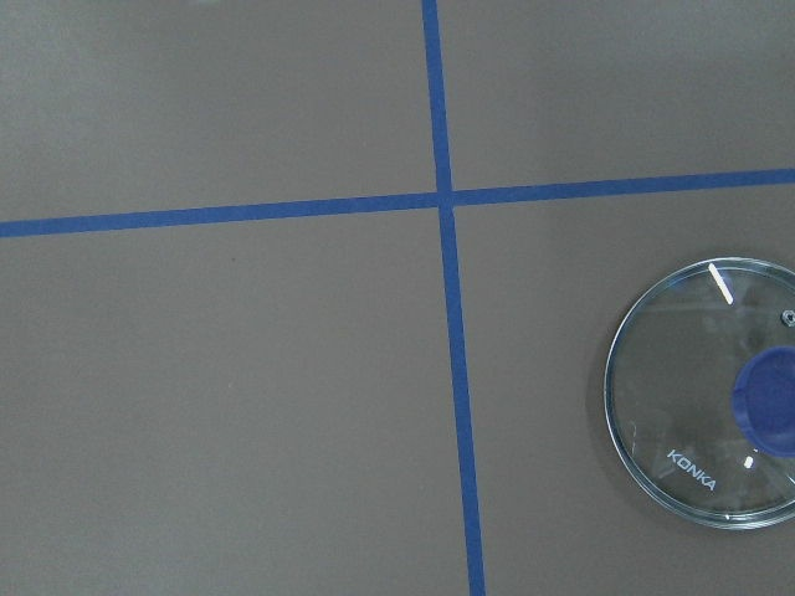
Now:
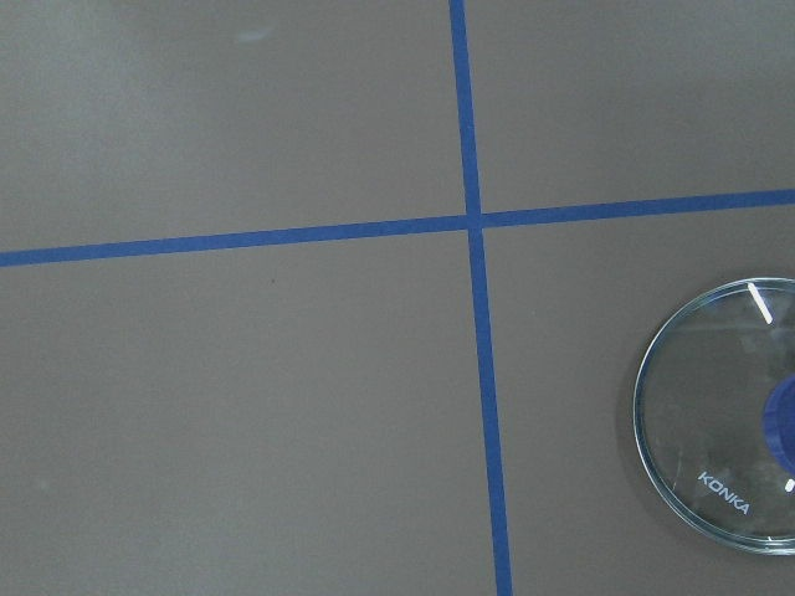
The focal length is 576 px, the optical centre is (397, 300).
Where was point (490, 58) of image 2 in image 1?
[460, 33]
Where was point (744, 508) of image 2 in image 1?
[711, 484]
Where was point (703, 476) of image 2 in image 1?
[672, 454]
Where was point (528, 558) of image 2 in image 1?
[500, 541]
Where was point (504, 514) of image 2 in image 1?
[476, 498]
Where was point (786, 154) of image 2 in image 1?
[748, 137]
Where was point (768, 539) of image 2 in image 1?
[732, 514]
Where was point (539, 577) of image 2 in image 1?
[511, 561]
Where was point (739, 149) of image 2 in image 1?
[704, 131]
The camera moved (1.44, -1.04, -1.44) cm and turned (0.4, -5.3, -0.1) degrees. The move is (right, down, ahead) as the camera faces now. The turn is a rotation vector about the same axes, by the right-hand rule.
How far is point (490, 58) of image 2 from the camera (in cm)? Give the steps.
In image 1: (460, 33)
Lens distortion: small
Corrected for the turn = (460, 33) rotated by (-0.4, 5.3, 0.1) degrees = (515, 34)
Shift in x = 515 − 490 = 25 px
Pixels from centre = 515 − 397 = 118 px
Depth = (focal length × move right − pixels from centre × move ahead) / shift = (576 × 1.44 − 118 × (-1.44)) / 25 = (829.44 − (-169.92)) / 25 = 999.36 / 25 = 40.0 cm
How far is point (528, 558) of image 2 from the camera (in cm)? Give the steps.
In image 1: (500, 541)
Lens distortion: small
Corrected for the turn = (500, 541) rotated by (-0.4, 5.3, 0.1) degrees = (556, 551)
Shift in x = 556 − 528 = 28 px
Pixels from centre = 556 − 397 = 159 px
Depth = (focal length × move right − pixels from centre × move ahead) / shift = (576 × 1.44 − 159 × (-1.44)) / 28 = (829.44 − (-228.96)) / 28 = 1058.4 / 28 = 37.8 cm
